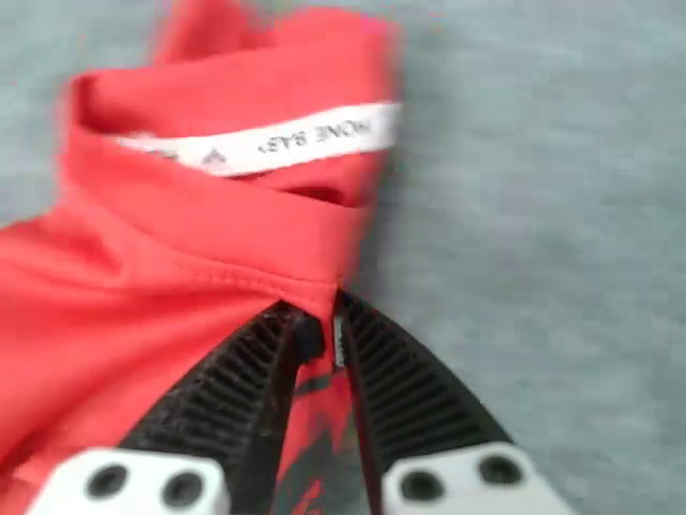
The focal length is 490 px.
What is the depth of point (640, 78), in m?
0.142
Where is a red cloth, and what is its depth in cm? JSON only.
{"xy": [155, 254], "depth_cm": 14.3}
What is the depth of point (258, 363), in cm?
10.4
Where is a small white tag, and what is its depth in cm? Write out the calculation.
Pixel: (351, 129)
Edge pixels: (258, 128), (264, 170)
Span in the image = √((264 - 258)² + (170 - 128)²) = 42 px
True span ≈ 1.2 cm
Depth = focal length × true span / span in the image = 490 × 1.2 / 42 = 14.0 cm
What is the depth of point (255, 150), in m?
0.143
